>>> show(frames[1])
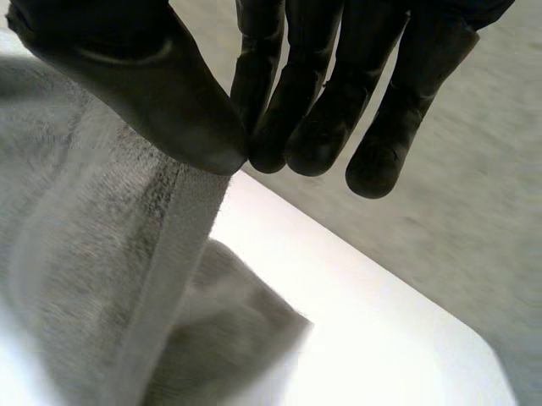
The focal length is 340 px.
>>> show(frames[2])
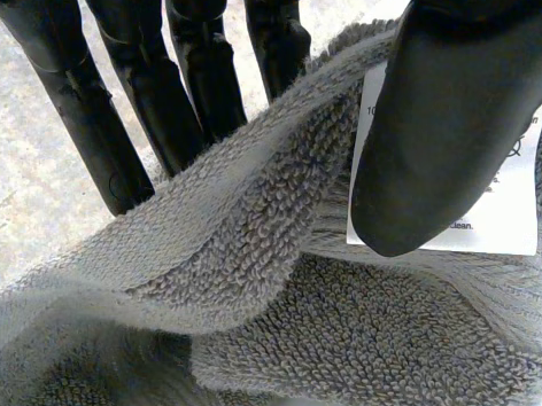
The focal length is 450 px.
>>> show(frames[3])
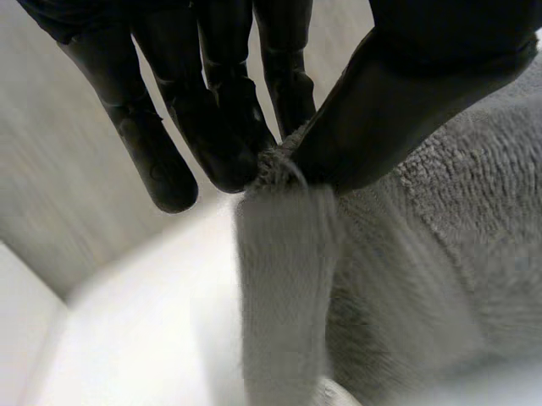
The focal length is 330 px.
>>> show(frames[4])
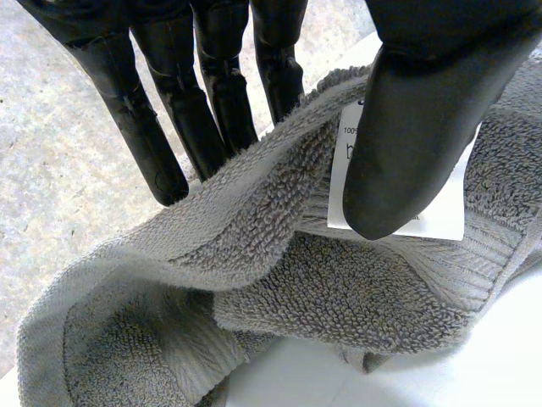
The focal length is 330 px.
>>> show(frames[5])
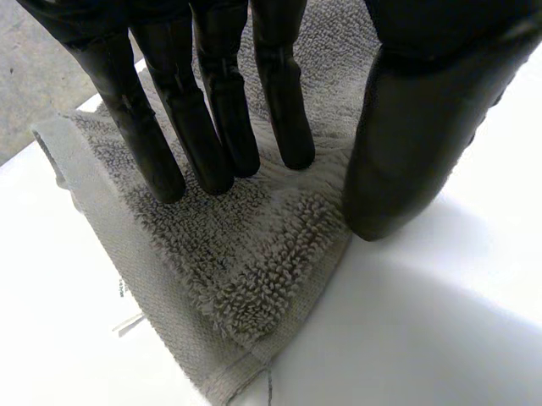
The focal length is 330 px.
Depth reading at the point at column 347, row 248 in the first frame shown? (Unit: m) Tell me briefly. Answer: Somewhere near 0.654 m.
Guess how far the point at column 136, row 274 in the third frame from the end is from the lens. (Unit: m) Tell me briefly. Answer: The depth is 0.535 m.
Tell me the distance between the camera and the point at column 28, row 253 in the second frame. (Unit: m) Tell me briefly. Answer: It's 0.582 m away.
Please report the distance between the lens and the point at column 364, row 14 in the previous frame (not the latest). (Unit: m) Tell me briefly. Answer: Close to 0.930 m.
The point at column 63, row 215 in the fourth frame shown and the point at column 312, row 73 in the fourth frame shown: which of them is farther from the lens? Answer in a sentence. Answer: The more distant is the point at column 312, row 73 in the fourth frame shown.
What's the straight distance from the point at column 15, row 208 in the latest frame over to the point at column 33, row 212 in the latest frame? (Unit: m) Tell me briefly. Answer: Roughly 0.047 m.
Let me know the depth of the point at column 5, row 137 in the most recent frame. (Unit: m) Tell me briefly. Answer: About 0.563 m from the camera.
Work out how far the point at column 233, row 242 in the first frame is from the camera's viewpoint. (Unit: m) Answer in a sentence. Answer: The camera is 0.450 m from the point at column 233, row 242 in the first frame.
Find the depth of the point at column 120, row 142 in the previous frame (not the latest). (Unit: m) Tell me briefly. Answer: Close to 0.606 m.
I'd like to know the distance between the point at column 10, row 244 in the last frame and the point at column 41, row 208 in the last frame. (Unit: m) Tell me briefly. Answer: About 0.042 m, straight-line.
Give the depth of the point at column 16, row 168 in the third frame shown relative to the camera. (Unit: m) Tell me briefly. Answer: Looks like 0.515 m.
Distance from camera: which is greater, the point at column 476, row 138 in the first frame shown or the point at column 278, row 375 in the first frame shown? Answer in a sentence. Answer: The point at column 476, row 138 in the first frame shown lies farther out.
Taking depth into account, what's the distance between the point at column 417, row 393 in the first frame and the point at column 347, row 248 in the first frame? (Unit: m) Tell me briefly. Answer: Looks like 0.314 m.
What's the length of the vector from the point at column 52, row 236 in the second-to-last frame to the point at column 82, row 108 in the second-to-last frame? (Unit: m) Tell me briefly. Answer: 0.227 m
